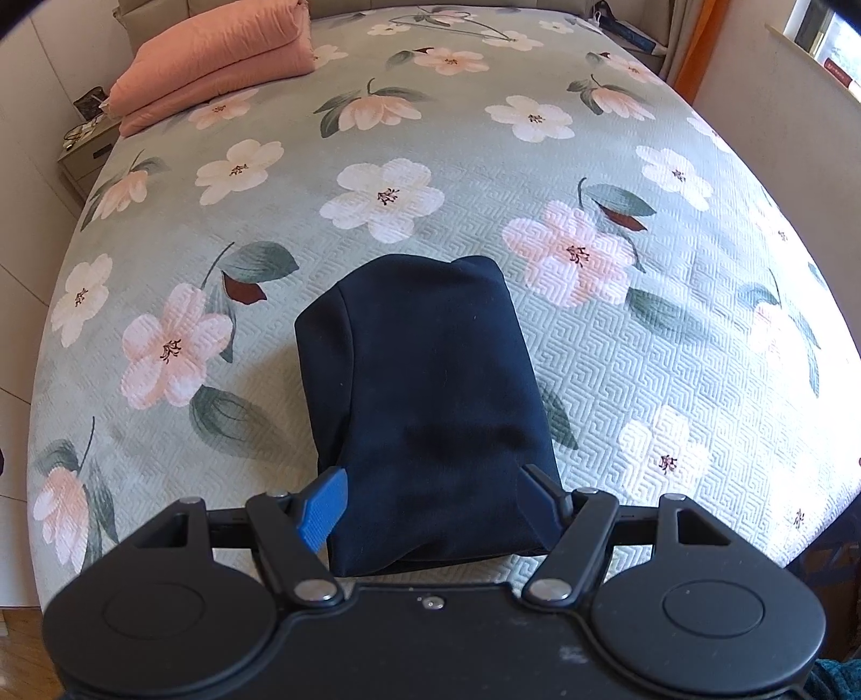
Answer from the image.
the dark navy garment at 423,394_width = 10.0 inches
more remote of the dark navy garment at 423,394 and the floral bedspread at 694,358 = the floral bedspread
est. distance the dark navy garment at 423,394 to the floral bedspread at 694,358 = 16.8 inches
